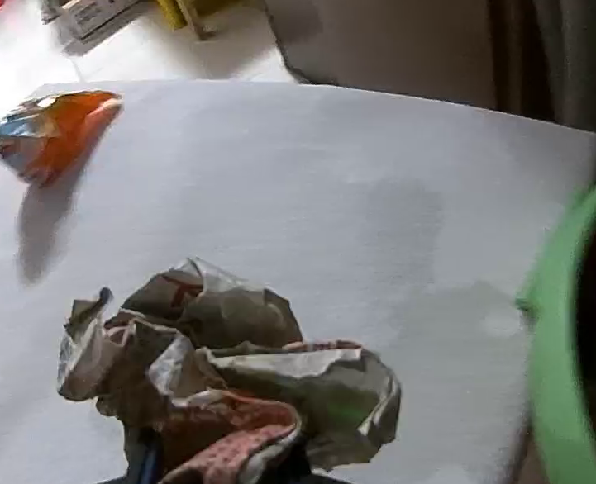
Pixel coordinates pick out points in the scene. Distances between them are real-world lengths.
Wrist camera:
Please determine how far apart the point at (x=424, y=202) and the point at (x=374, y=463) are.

Approx. 5.2 in

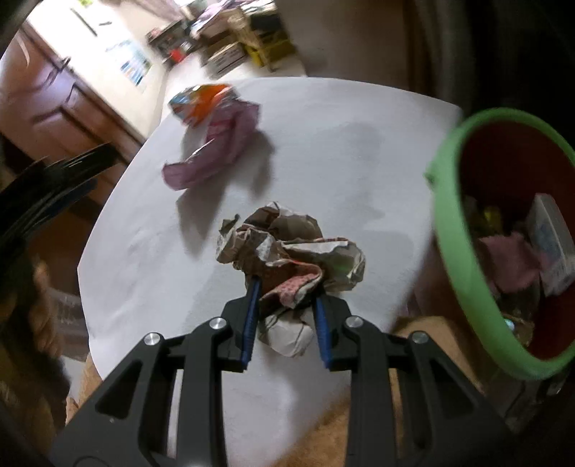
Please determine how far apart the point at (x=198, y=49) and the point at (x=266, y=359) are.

Approx. 172.0 in

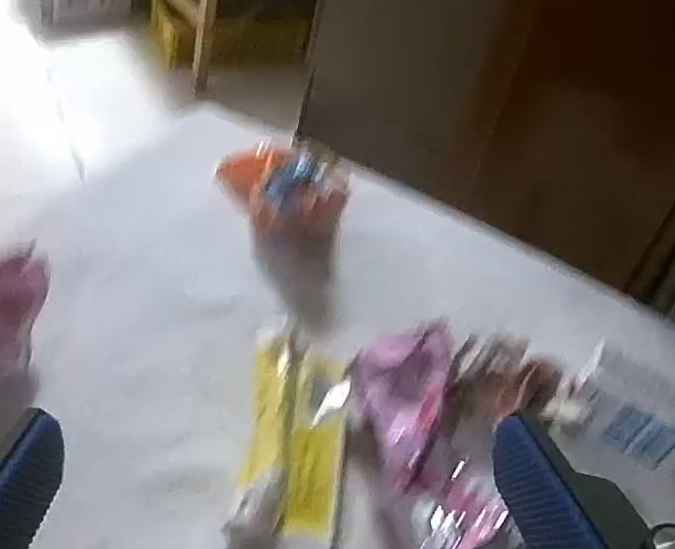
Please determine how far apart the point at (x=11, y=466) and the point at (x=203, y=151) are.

Approx. 19.0 in

